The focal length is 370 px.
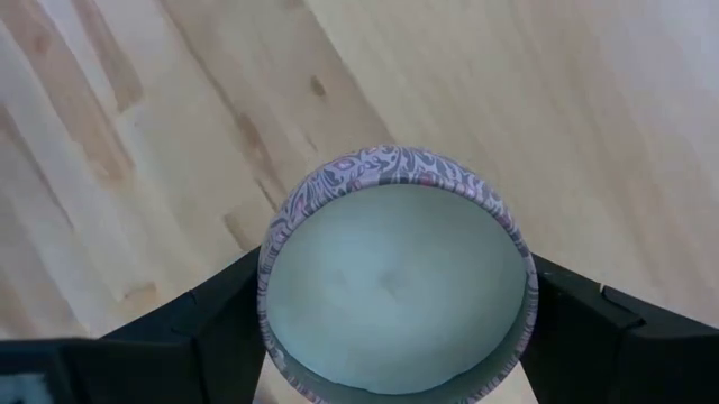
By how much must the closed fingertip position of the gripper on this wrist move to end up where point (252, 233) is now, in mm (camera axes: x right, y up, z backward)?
(-98, -9, -197)

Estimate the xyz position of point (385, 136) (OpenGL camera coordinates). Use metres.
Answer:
(0.023, 0.051, -0.284)

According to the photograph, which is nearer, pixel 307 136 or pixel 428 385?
pixel 428 385

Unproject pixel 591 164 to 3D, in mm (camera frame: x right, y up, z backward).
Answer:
(169, 27, -261)

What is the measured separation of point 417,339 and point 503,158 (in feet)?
0.72

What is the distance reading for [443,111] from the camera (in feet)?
0.91

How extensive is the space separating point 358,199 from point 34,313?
42.3 cm

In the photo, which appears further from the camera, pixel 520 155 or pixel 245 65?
pixel 245 65

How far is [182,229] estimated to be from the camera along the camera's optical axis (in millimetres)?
317

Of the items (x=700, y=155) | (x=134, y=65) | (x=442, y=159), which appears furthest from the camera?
(x=134, y=65)

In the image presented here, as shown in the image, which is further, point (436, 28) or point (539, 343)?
point (436, 28)

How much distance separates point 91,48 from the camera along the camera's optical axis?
0.33 m

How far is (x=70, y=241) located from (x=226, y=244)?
15.8cm

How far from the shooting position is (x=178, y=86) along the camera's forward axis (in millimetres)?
312

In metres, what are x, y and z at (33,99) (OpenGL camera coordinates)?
(-0.302, 0.095, -0.338)

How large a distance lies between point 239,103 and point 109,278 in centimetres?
20.1

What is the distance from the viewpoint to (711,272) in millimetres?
251

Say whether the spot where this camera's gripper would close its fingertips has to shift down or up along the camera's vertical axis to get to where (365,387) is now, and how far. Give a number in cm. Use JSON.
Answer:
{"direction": "down", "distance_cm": 2.6}

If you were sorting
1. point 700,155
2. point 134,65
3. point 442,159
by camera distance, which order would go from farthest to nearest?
point 134,65
point 700,155
point 442,159

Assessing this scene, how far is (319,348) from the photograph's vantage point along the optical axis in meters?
0.08

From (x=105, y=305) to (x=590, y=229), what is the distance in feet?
1.35

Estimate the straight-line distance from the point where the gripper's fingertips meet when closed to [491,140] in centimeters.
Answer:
19.6

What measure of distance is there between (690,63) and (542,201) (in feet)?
0.44

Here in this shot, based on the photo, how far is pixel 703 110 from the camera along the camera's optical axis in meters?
0.25

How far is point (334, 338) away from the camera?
8.3cm

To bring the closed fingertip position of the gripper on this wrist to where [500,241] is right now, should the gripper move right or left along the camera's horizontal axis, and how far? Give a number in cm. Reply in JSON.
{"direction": "right", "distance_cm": 1.9}

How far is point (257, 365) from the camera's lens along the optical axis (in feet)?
0.29
